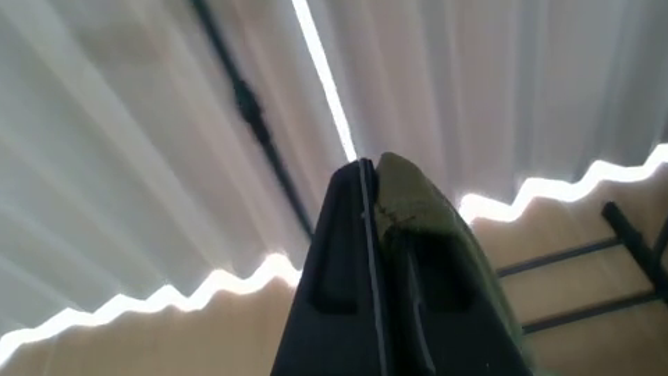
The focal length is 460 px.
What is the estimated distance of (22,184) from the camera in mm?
1020

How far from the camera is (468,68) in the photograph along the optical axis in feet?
3.18

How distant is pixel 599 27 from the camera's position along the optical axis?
3.051 feet

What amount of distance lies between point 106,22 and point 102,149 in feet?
1.00

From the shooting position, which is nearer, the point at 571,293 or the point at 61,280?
the point at 571,293

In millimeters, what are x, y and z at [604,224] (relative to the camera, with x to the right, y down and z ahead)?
(728, 99, 1206)

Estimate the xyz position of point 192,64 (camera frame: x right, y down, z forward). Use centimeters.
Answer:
(-25.8, -22.6, 83.8)

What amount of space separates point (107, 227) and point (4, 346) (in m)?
0.74

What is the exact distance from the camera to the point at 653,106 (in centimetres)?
111.6

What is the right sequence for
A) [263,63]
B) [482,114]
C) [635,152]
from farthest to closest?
[635,152]
[482,114]
[263,63]

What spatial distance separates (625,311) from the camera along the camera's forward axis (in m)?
1.05

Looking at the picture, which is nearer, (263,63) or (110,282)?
(263,63)

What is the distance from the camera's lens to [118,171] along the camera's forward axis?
41.10 inches

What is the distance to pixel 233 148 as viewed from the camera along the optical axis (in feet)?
3.32

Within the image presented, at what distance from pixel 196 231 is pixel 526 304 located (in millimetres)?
879

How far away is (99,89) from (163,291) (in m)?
0.74

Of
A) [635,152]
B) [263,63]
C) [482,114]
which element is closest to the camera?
[263,63]

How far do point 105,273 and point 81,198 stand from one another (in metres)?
0.33

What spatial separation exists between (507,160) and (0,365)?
1667 mm

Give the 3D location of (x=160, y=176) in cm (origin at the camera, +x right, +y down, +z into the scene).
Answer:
(-40.1, -2.8, 105.8)

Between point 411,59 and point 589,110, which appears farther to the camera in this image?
point 589,110

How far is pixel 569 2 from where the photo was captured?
892 millimetres

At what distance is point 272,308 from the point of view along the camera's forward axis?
1.32m
